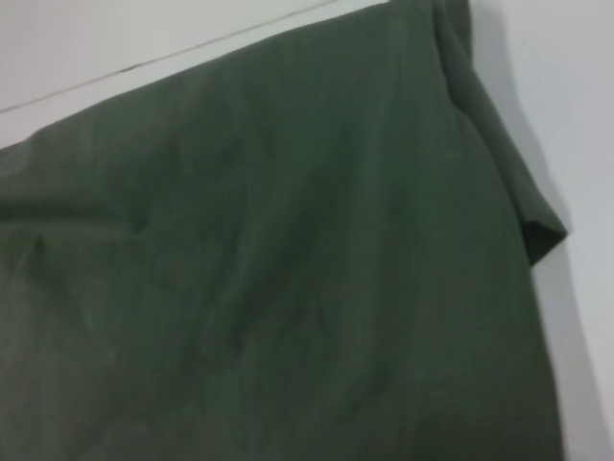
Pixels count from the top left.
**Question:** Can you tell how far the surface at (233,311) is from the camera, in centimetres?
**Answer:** 25 centimetres

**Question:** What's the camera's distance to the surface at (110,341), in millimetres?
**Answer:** 279 millimetres

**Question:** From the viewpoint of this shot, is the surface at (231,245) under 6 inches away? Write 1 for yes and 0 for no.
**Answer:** 0

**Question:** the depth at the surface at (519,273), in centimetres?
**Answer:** 22 centimetres

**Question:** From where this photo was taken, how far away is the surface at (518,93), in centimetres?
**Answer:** 26 centimetres

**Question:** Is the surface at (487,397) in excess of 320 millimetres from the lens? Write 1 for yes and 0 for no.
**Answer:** 0

